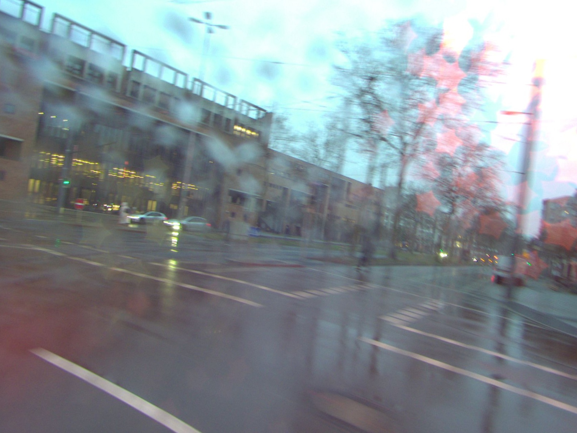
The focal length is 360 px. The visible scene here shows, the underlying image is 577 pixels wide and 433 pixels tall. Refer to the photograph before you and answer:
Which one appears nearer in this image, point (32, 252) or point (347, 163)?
point (32, 252)

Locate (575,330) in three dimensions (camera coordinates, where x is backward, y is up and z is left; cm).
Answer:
(-1053, -328, -854)

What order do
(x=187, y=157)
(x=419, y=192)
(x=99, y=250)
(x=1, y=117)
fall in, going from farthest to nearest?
(x=419, y=192) > (x=1, y=117) > (x=187, y=157) > (x=99, y=250)

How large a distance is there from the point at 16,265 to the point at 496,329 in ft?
36.1

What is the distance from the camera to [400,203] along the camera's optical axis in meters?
30.3

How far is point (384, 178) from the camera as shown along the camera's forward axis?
89.6 feet

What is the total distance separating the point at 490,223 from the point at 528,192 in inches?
2377

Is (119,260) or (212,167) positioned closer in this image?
(119,260)

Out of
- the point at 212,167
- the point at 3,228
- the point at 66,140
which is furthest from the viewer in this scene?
the point at 66,140

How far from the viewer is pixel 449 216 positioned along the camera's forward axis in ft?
153

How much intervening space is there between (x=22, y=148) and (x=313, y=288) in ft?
132

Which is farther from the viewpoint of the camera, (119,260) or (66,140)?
(66,140)

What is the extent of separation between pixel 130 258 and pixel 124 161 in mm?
34873

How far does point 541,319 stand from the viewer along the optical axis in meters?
11.8

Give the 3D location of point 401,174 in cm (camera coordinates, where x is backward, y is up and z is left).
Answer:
(-2999, 341, -949)

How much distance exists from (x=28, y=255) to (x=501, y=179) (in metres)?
49.0

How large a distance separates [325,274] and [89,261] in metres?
8.18

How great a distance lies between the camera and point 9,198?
3670cm

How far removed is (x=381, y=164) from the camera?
33.9 m

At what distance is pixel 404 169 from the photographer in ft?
98.2

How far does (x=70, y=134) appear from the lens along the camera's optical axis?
33.3 metres

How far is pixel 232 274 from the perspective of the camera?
13643 millimetres

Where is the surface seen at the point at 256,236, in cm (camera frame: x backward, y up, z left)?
(-1377, -75, 122)
